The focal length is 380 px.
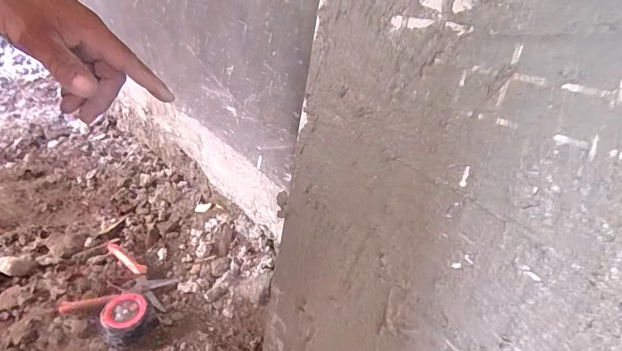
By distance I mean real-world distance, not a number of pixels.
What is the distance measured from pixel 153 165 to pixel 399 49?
2.757 ft

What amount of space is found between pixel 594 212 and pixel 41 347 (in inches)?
27.12

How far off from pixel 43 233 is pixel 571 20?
0.898 m

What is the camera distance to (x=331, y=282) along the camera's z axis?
320 millimetres

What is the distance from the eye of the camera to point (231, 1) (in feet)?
1.587

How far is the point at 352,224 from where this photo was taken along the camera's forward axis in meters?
0.298

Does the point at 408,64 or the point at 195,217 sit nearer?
the point at 408,64

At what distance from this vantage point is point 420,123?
247 mm

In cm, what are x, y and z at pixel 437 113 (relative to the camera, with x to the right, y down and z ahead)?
(7.9, -3.9, 23.7)

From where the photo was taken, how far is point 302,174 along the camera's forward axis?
0.334 metres

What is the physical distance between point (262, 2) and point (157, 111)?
0.469 metres

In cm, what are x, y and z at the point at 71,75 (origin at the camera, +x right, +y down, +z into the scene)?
(-19.1, -8.0, 30.4)

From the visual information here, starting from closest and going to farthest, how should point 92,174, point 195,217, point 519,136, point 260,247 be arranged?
1. point 519,136
2. point 260,247
3. point 195,217
4. point 92,174

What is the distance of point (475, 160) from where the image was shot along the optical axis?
22.5 cm

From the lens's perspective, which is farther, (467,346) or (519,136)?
(467,346)

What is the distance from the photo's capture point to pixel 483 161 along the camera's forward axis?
8.69 inches

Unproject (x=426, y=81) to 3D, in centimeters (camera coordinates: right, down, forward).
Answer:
(7.3, -5.9, 23.8)

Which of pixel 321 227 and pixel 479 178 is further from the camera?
pixel 321 227

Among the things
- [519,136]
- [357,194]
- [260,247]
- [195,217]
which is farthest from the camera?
[195,217]

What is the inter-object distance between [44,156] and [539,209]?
1153 mm

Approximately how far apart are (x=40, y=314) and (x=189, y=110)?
0.402 meters

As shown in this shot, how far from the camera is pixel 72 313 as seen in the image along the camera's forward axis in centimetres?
59.5

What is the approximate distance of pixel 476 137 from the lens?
0.223 m
